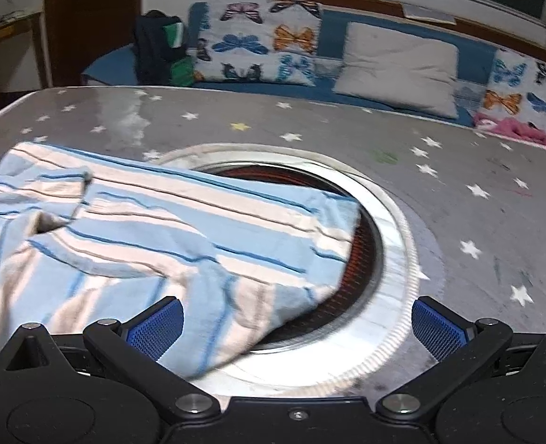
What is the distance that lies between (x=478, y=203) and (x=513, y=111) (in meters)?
1.546

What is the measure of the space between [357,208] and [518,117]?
1.651 meters

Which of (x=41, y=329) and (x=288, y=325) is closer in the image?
(x=41, y=329)

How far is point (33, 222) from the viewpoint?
280mm

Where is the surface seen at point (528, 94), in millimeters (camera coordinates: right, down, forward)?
(1307, -661, 1395)

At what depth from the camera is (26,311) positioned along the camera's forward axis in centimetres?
20.9

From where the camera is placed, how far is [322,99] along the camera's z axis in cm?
152.2

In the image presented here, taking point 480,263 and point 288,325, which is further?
point 480,263

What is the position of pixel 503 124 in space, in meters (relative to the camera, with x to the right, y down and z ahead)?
(1.005, -0.428, 1.279)

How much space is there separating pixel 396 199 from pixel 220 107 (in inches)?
12.41

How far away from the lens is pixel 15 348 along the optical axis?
68mm

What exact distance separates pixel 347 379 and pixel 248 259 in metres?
0.116

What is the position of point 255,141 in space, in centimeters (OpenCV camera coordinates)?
(-2.3, -10.2, 44.6)

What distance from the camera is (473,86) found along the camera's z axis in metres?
1.571

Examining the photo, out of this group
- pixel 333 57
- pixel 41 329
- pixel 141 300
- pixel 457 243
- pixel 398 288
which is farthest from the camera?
pixel 333 57

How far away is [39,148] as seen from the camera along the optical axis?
1.279 feet

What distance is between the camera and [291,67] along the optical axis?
161.3 cm

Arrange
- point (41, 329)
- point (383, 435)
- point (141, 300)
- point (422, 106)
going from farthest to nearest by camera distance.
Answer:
point (422, 106) → point (141, 300) → point (41, 329) → point (383, 435)

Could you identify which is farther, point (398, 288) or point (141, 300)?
point (398, 288)

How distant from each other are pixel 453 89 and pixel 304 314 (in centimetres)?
172.3

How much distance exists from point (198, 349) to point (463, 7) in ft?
8.865

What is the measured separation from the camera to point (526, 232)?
32.2 centimetres

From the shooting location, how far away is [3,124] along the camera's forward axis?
1.616ft
